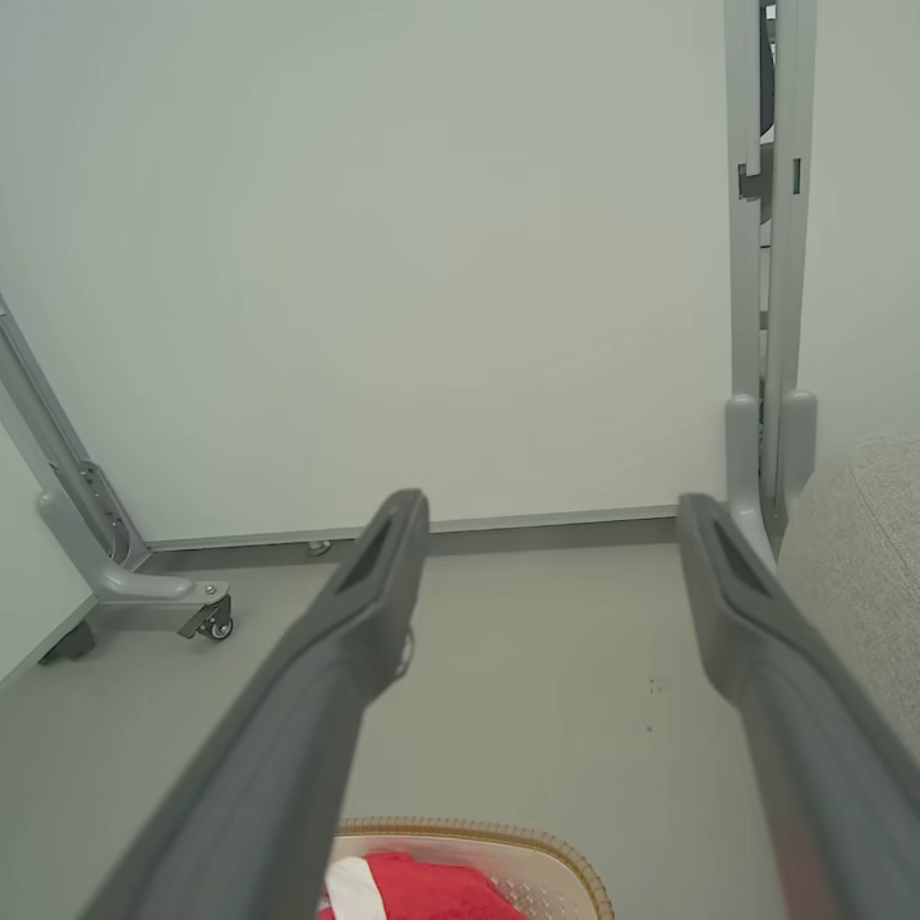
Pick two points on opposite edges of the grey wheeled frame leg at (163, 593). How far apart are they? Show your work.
Actual span ~ 27.8 cm
Edges: (52, 532), (231, 631)
Span in the image = sqrt((231 - 52)**2 + (631 - 532)**2) = 205 px
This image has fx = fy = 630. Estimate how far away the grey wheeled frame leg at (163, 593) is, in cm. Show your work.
Distance = focal length * actual span / span in the image = 630 * 27.8 / 205 = 85.4 cm
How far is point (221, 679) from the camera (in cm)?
83.8
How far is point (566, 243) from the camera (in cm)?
71.6
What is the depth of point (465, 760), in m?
0.67
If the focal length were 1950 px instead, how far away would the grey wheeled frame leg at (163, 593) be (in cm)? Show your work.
Distance = focal length * actual span / span in the image = 1950 * 27.8 / 205 = 264.4 cm
